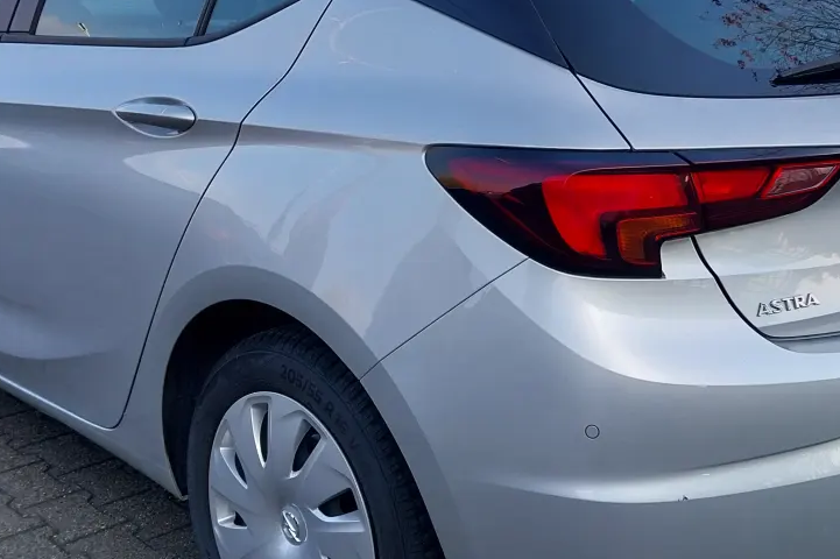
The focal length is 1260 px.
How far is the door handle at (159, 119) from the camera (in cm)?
214.5
